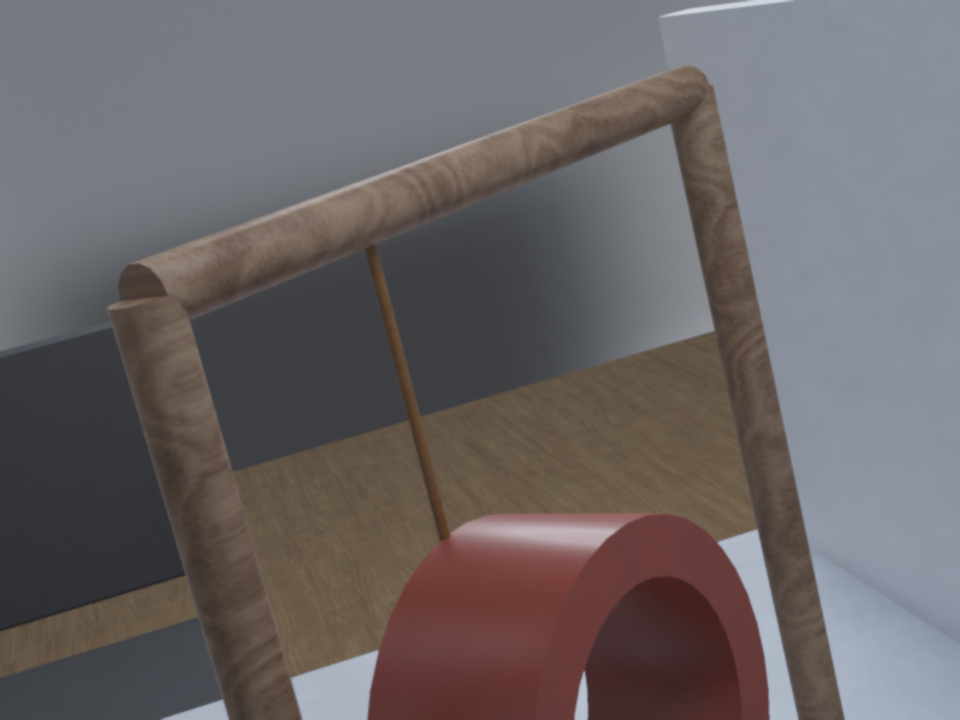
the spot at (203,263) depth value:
13.6 inches
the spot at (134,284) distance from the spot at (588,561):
4.7 inches
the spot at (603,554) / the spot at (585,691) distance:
18.8 inches
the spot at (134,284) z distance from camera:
13.4 inches
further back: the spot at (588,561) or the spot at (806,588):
the spot at (806,588)
